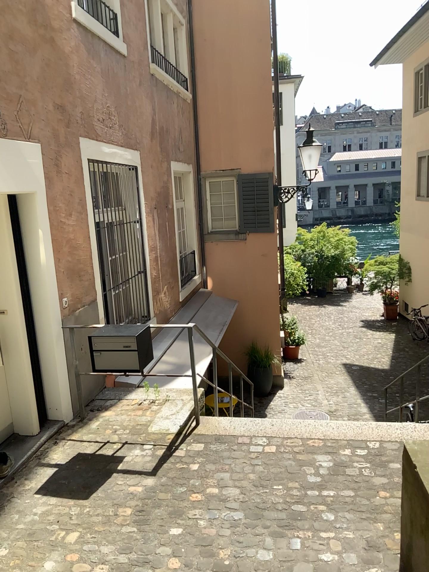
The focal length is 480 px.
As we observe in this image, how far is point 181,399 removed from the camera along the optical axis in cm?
458

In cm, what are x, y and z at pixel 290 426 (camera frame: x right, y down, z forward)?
(62, 118, 395)

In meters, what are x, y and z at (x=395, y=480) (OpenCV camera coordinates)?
(1.21, 1.31, 3.18)

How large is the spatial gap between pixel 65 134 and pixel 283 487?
3472 millimetres

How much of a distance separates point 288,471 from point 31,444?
2026 mm

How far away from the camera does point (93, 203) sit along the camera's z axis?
4914 mm

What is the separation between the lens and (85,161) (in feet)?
15.5

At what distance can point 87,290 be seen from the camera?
189 inches

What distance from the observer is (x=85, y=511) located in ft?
9.93

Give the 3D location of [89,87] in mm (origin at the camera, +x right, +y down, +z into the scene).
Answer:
(-1263, -1977, 4766)

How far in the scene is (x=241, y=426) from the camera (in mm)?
4043

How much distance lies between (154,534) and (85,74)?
412cm

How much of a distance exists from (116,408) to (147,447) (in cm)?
81

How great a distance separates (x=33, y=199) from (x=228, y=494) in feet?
8.53

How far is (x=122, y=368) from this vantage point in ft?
12.6

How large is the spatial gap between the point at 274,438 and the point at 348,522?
1.06 m

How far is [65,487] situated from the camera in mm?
3301

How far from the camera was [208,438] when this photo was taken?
385 cm
